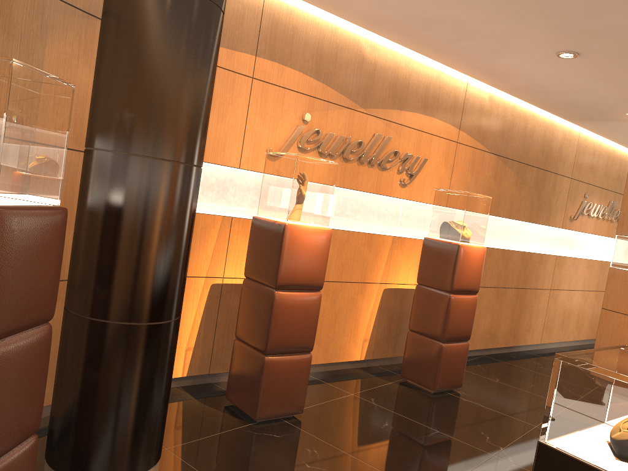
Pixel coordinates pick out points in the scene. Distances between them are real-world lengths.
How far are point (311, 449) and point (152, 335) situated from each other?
156cm

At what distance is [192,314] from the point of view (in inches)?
173

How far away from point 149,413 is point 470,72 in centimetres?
476

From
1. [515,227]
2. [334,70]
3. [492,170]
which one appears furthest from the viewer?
[515,227]

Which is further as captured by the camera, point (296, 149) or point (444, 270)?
point (444, 270)

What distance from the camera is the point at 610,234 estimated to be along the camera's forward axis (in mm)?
9089

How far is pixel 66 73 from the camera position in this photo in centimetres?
325

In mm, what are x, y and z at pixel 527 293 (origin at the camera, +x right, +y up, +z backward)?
(3020, -819, -7684)

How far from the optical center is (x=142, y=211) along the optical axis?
8.83ft

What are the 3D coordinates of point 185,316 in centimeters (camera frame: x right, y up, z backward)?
(-103, -65, -436)

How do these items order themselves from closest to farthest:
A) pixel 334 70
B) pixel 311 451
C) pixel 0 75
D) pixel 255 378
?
pixel 0 75 → pixel 311 451 → pixel 255 378 → pixel 334 70

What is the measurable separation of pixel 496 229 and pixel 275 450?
14.7 ft

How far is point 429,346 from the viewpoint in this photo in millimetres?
5369

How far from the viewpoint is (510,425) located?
4.79 meters

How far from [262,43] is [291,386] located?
8.98ft

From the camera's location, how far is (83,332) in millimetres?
2727

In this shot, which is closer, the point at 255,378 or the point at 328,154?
the point at 255,378

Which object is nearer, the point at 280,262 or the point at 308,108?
the point at 280,262

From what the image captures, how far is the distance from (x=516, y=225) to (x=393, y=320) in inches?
96.9

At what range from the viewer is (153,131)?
8.75ft

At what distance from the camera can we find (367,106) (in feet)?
17.3

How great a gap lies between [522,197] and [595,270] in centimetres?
271

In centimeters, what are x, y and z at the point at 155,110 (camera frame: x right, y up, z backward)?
(-78, 61, -266)
